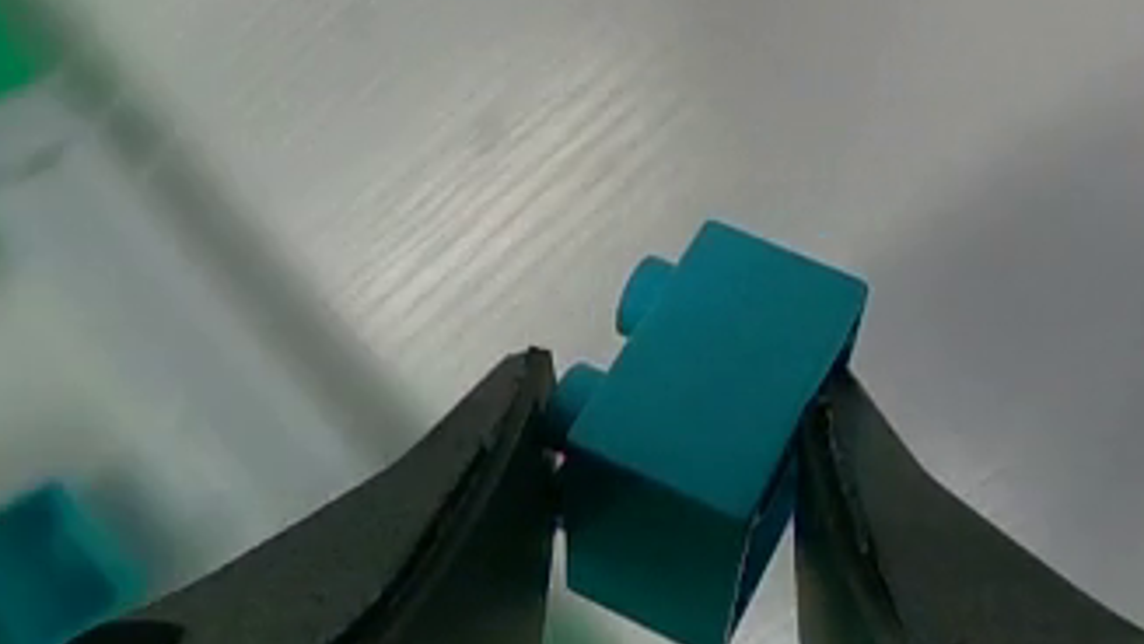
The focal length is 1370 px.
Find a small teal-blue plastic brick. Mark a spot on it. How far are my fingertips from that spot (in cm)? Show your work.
Where the fingertips would meet: at (675, 381), depth ~ 14.9 cm
Small teal-blue plastic brick: at (743, 351), depth ~ 13.3 cm
Forward = object depth - fingertip depth = 13.3 - 14.9 = -1.6 cm
Right of the fingertips ~ 0.7 cm
Down from the fingertips ~ -0.5 cm
Straight-line distance = sqrt(forward**2 + right**2 + down**2) = sqrt((-1.6)**2 + 0.7**2 + (-0.5)**2) = 1.8 cm
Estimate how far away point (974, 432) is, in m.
0.307
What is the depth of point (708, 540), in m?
0.127
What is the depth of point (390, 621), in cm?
7.9
